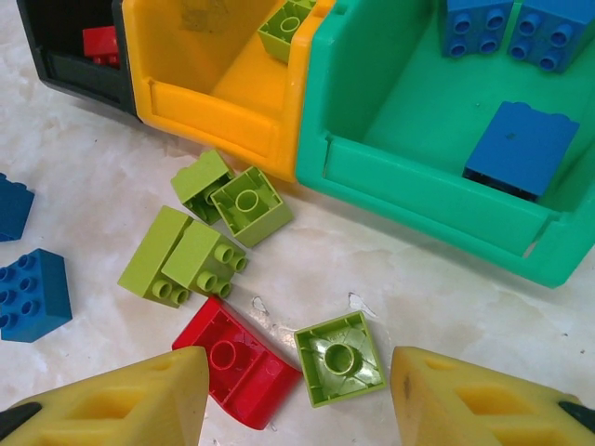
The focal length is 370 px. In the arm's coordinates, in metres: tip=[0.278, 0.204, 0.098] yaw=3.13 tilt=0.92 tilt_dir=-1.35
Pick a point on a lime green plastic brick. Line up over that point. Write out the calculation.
Lime green plastic brick: pixel (341, 367)
Spot straight below the gripper: (346, 377)
Offset right in the image: about -0.002 m
Offset up in the image: about 0.004 m
Image right, in the arm's axes = (cos(yaw), sin(yaw)) = (cos(3.13), sin(3.13)) = (-1.000, 0.012)
Image up, in the arm's axes = (-sin(yaw), cos(yaw)) = (-0.012, -1.000)
Move = offset right * image right + offset up * image up = -0.002 * (-1.000, 0.012) + 0.004 * (-0.012, -1.000) = (0.002, -0.004) m
Target = tip + move = (0.278, 0.204) + (0.002, -0.004) = (0.280, 0.200) m
Length of the move = sqrt(0.002^2 + (-0.004)^2) = 0.004 m
Lined up before the move (within 0.02 m)? 0.004 < 0.02, so yes
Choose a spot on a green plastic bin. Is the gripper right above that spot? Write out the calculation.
Green plastic bin: pixel (397, 115)
Spot straight below the gripper: (346, 377)
Offset right in the image: about 0.036 m
Offset up in the image: about 0.138 m
Image right, in the arm's axes = (cos(yaw), sin(yaw)) = (cos(3.13), sin(3.13)) = (-1.000, 0.012)
Image up, in the arm's axes = (-sin(yaw), cos(yaw)) = (-0.012, -1.000)
Move = offset right * image right + offset up * image up = 0.036 * (-1.000, 0.012) + 0.138 * (-0.012, -1.000) = (-0.038, -0.138) m
Target = tip + move = (0.278, 0.204) + (-0.038, -0.138) = (0.240, 0.066) m
Length of the move = sqrt((-0.038)^2 + (-0.138)^2) = 0.143 m
Lined up (within 0.02 m)? 0.143 >= 0.02, so no
